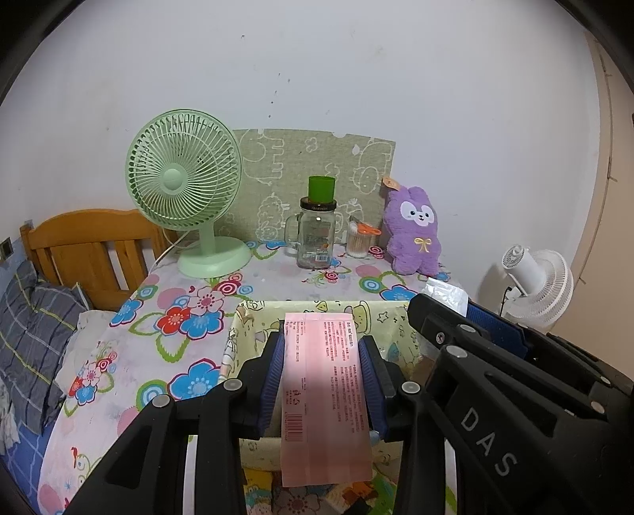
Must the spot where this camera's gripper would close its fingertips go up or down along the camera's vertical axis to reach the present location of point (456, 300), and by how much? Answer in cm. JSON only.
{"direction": "up", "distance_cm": 2.2}

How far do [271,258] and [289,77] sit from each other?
42.9cm

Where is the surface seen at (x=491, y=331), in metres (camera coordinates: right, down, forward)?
(0.094, 0.030, 0.107)

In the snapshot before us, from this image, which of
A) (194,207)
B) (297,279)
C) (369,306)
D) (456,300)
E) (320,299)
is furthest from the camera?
(297,279)

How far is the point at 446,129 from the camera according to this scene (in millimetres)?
483

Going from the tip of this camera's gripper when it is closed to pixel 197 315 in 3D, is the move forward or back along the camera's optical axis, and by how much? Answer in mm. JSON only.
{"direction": "forward", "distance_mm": 230}

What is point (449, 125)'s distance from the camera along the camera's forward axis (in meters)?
0.48

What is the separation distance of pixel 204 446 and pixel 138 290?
0.48 metres

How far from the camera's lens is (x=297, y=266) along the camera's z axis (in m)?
0.52

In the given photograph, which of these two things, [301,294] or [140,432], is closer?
[140,432]

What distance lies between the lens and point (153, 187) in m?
0.31

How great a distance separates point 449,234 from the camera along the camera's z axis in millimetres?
646

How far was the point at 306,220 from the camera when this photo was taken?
460 mm

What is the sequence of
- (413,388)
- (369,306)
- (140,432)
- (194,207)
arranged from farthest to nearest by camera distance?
1. (194,207)
2. (369,306)
3. (413,388)
4. (140,432)

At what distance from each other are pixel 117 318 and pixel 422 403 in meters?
0.47

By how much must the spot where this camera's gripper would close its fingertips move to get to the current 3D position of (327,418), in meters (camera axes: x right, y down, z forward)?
(0.004, 0.025, -0.040)

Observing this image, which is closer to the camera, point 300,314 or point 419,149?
point 300,314

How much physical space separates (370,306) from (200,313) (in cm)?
27.4

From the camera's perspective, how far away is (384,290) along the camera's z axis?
46.4 cm

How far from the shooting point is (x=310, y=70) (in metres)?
0.40

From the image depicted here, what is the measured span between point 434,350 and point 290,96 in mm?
565

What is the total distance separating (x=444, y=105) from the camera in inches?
17.61

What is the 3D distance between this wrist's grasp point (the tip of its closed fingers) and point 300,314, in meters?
0.02

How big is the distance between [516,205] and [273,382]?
89.3cm

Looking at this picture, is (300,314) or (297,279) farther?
(297,279)

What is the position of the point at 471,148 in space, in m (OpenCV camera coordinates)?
(0.418, -0.354, 0.508)

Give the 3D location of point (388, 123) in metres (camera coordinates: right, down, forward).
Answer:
(0.164, -0.365, 0.481)
